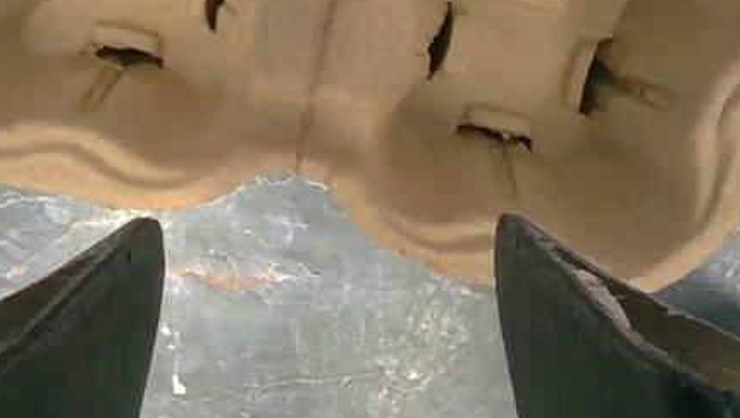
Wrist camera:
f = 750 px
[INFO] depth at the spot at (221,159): 17.7 cm
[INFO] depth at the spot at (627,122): 20.3 cm
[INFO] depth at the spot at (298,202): 26.4 cm
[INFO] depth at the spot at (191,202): 17.8 cm
